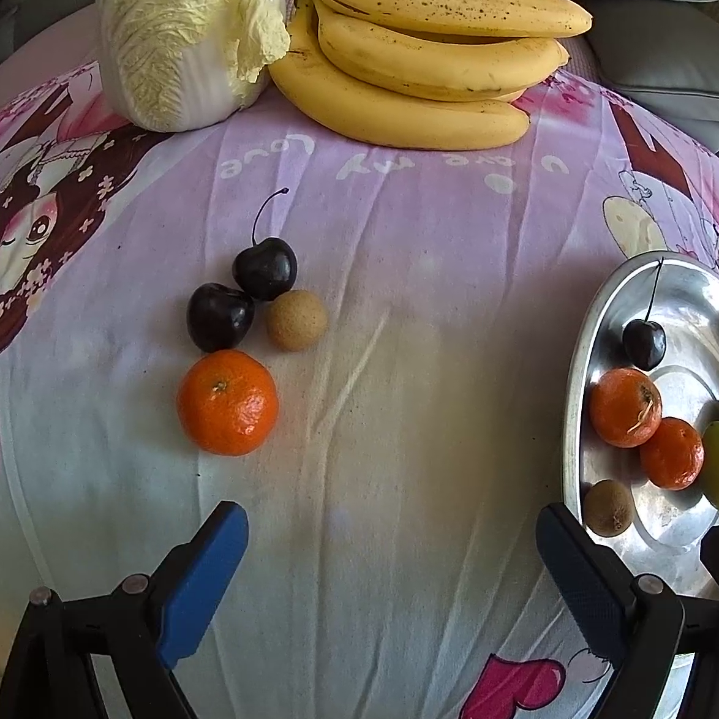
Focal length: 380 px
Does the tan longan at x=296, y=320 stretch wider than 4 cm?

no

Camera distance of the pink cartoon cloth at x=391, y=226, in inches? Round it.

7

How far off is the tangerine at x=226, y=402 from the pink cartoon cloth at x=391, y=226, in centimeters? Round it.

12

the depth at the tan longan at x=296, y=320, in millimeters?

143

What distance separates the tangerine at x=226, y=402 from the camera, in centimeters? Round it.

12

